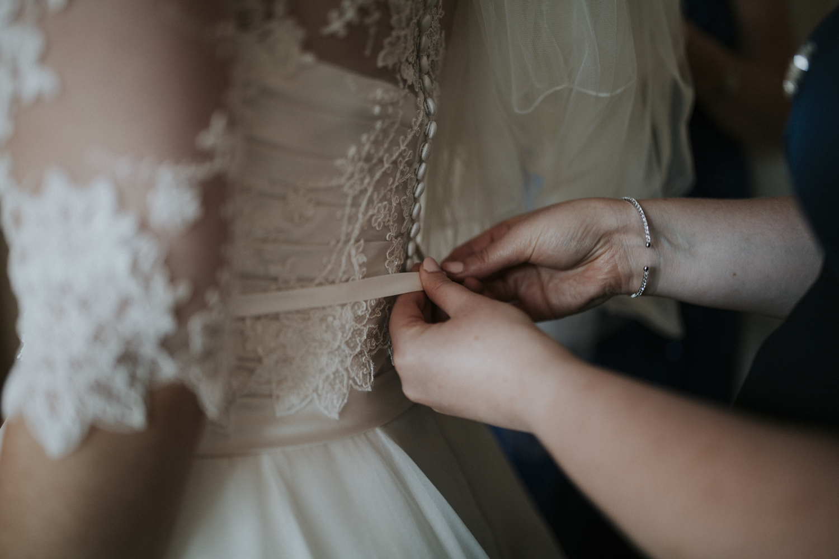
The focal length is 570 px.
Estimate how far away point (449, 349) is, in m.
0.266
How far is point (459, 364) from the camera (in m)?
0.264
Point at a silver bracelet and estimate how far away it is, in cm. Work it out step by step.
Position in the image: (647, 243)
Edge pixels: (636, 199), (642, 293)
Span in pixels = √((642 − 636)² + (293 − 199)²) = 94 px
Real span ≈ 6.0 cm
Depth = focal length × real span ÷ span in pixels = 570 × 6.0 ÷ 94 = 36.4 cm
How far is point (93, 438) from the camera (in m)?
0.209
